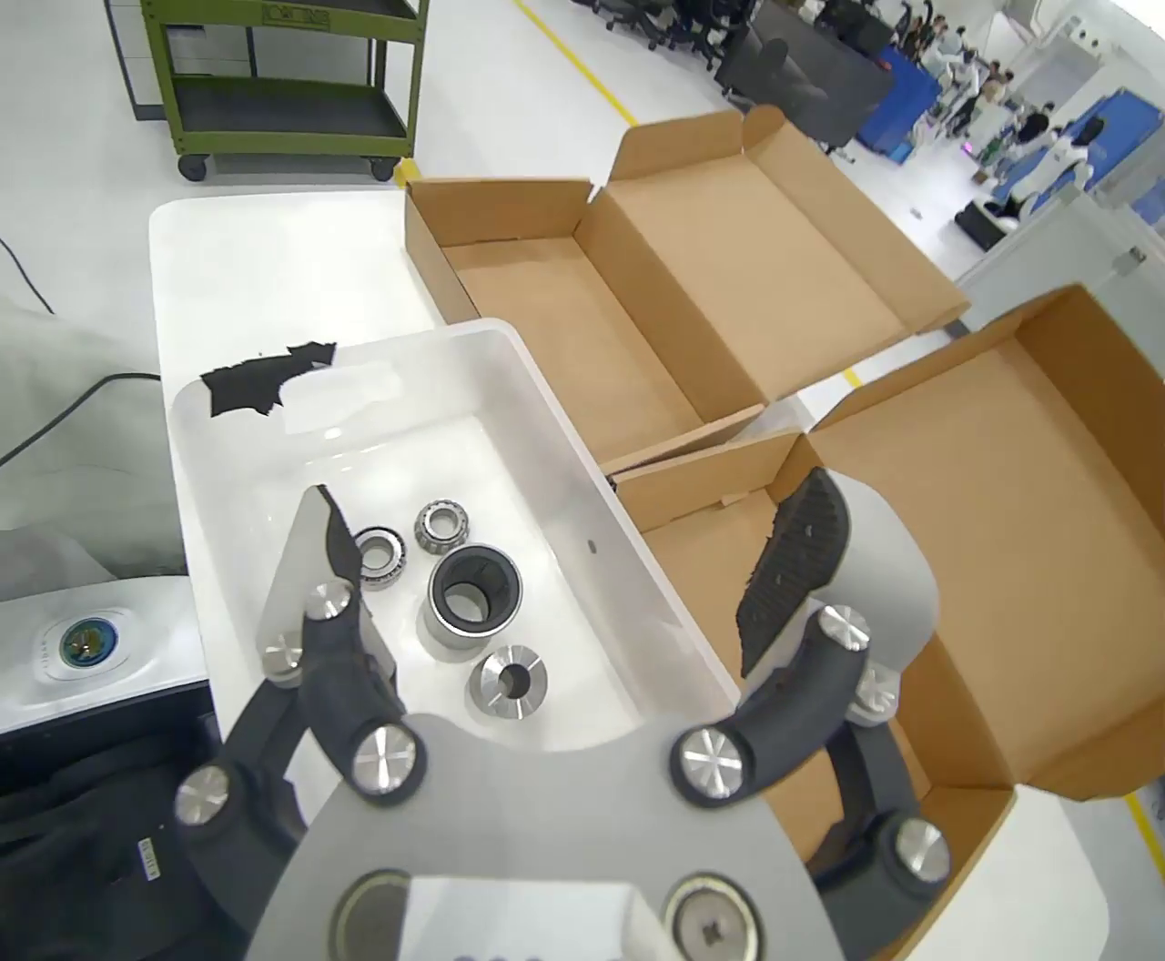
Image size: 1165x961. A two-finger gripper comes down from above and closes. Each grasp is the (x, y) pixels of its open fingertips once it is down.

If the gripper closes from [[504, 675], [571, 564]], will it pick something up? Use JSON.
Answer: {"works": false, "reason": "slips"}

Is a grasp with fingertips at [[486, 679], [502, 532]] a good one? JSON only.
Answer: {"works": true}

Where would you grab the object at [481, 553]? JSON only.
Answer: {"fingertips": [[417, 571], [526, 623]]}

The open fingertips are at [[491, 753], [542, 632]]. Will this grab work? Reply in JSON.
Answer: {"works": true}

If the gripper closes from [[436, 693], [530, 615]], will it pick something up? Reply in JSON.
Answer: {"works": false, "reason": "blocked"}

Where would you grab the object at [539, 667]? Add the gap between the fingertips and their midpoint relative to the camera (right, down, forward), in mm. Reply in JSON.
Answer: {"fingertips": [[452, 723], [551, 649]], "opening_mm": 70, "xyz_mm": [-40, 134, 260]}

